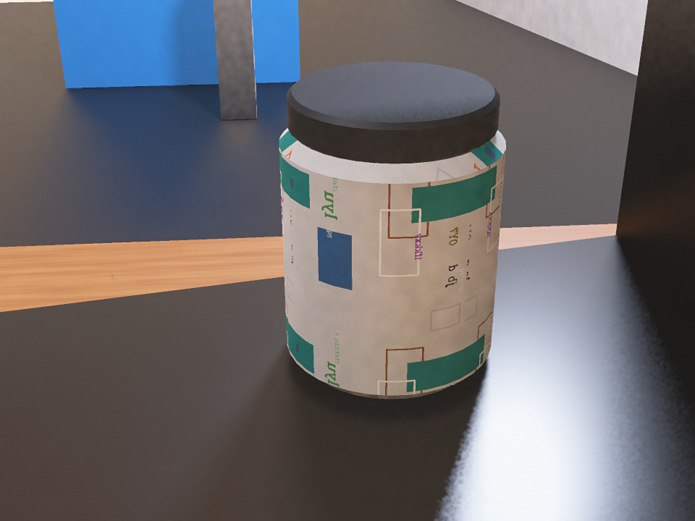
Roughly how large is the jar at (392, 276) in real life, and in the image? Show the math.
Actual size ≈ 13.4 cm
Endpoints: (392, 61), (392, 399)
Size in pixels = 399 - 61 = 338 px
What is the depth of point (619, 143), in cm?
282.1
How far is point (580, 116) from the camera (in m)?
3.045
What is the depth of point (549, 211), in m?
2.392
